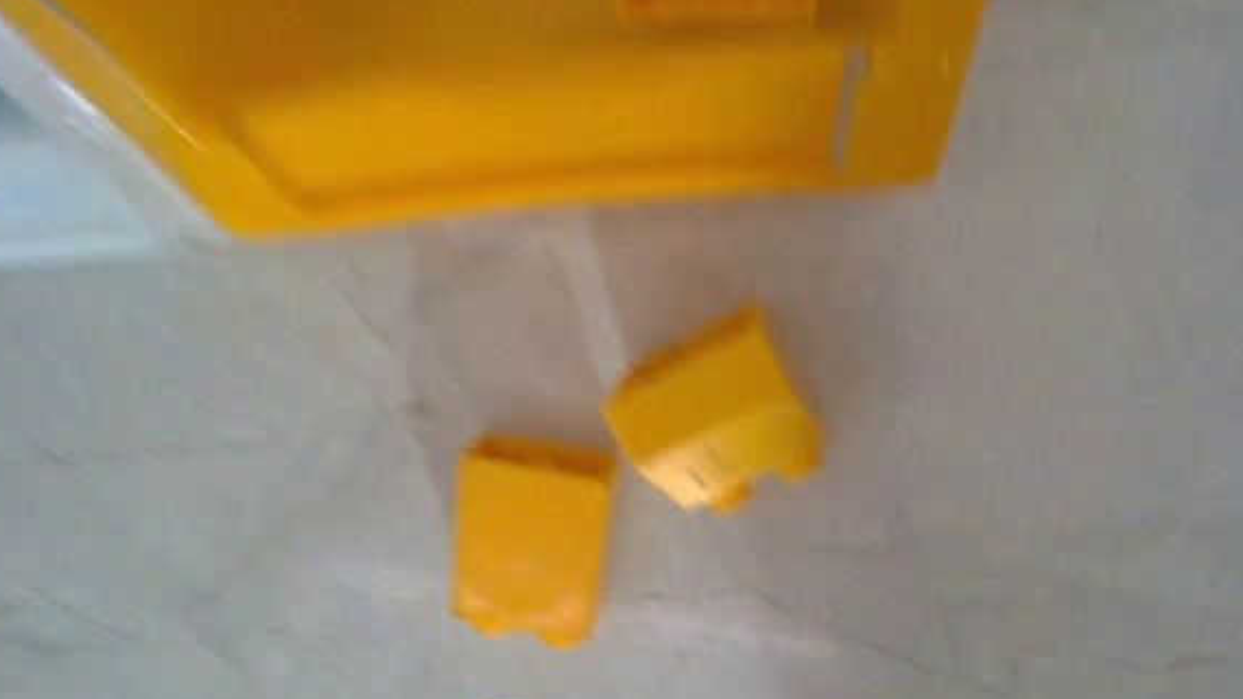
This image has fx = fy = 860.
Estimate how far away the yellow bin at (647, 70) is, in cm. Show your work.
True size ~ 12.1 cm
Opposite edges: (60, 70), (964, 70)
Size in pixels = 964 - 60 = 904 px
Depth = focal length * true size / size in pixels = 860 * 12.1 / 904 = 11.5 cm
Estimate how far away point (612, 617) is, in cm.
19.9
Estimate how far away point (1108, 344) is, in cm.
16.6
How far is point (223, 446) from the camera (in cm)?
19.9
